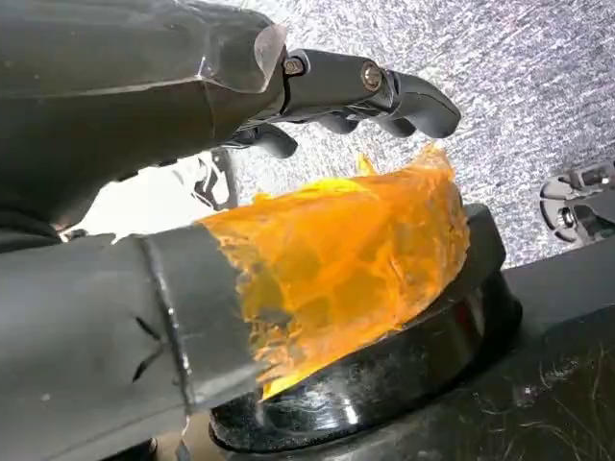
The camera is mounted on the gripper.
Which one's further back, the surface at <430, 43> or the surface at <526, 36>?
The surface at <430, 43>.
In the actual world, the surface at <399, 440> is how far from the surface at <334, 428>?
0.6 inches.
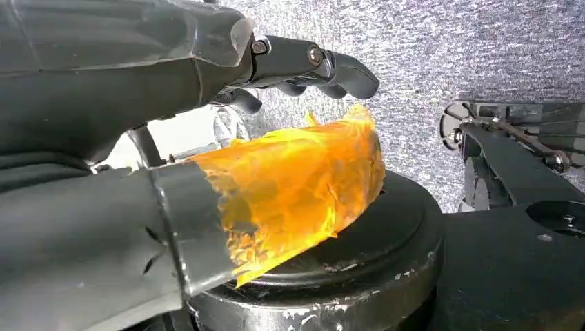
Which one's further back, the surface at <245, 307> or the surface at <368, 36>?
The surface at <368, 36>.
In the actual world, the surface at <432, 73> is how far from the surface at <472, 40>?
3.2 inches.
